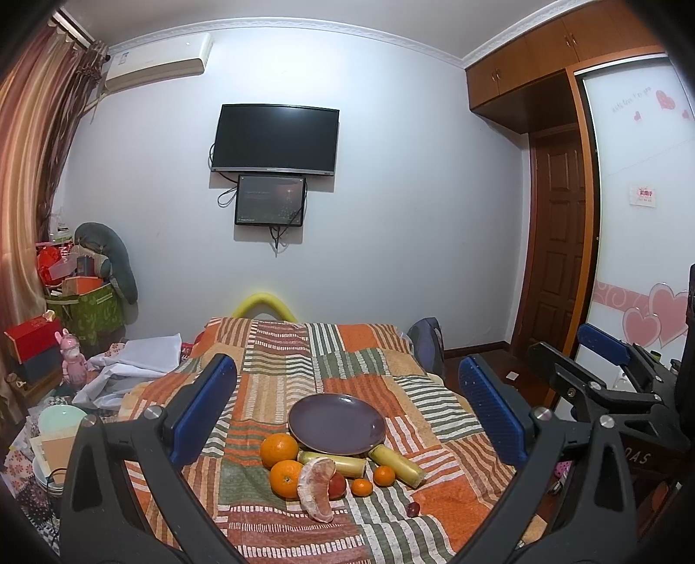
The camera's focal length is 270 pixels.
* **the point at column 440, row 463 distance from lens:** 38 cm
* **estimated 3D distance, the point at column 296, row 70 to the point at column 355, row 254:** 132 cm
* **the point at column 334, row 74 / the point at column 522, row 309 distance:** 237 cm
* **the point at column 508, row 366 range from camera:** 184 cm
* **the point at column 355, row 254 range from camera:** 167 cm
